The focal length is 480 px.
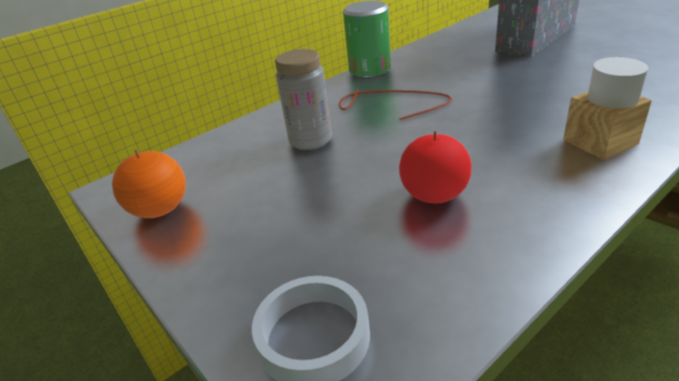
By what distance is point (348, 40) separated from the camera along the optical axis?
79.3 cm

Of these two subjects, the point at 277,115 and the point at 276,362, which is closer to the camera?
the point at 276,362

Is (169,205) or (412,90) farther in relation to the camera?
(412,90)

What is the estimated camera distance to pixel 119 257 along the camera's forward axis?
1.650 feet

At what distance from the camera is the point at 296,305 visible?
0.420 m

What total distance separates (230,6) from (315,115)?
542 millimetres

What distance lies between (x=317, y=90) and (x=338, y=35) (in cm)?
70.1

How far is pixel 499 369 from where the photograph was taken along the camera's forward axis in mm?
375

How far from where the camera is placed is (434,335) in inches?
15.01

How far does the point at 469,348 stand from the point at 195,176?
0.403 metres

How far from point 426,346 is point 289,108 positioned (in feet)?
1.138

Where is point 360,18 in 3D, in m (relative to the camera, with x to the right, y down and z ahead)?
(0.032, -0.272, 0.755)

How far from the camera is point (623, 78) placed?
0.505 metres

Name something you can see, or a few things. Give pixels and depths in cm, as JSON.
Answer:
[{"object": "jar", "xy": [304, 98], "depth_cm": 59.0}, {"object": "can", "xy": [367, 38], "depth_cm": 77.2}]

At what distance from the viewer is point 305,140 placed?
0.624 meters

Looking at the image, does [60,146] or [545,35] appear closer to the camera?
[545,35]

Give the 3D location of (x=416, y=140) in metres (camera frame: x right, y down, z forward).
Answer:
(0.081, -0.053, 0.502)

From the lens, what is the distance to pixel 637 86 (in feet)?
1.675
